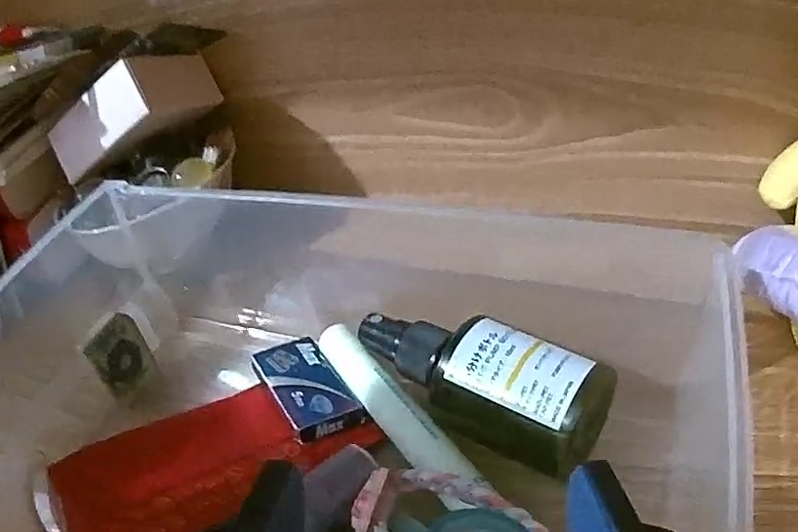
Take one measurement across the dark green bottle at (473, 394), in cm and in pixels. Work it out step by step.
Actual size ~ 3.9 cm
Opposite edges: (458, 433), (502, 324)
Apparent size = sqrt((502 - 458)**2 + (433 - 324)**2) = 118 px
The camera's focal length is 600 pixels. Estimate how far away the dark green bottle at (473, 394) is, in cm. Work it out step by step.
Depth = focal length * actual size / apparent size = 600 * 3.9 / 118 = 19.8 cm
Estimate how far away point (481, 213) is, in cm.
19.5
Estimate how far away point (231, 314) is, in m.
0.272
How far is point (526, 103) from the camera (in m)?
0.285
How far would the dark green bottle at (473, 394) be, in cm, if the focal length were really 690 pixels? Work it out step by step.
Depth = focal length * actual size / apparent size = 690 * 3.9 / 118 = 22.8 cm
